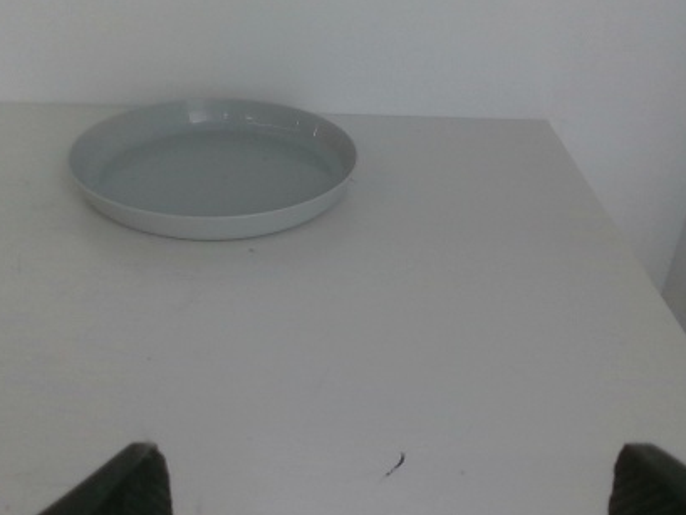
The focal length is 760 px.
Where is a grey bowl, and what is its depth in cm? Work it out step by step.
Location: (198, 168)
Endpoints: (71, 169), (353, 169)
Span in pixels = 353 - 71 = 282 px
True span ~ 18.1 cm
Distance = focal length * true span / span in pixels = 760 * 18.1 / 282 = 48.8 cm
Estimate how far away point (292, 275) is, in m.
0.422
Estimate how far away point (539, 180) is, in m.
0.536
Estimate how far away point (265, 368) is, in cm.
35.8
